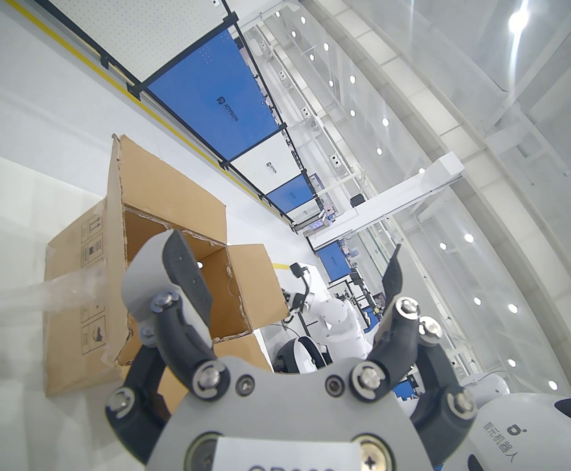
The camera is separated from the spot at pixel (333,130) by 9.0 meters.
Between the spot at pixel (506,279) and the spot at pixel (82,136), the distance is 10.1 meters.
From where the picture was taken, the spot at pixel (306,205) is about 5.7 meters away.
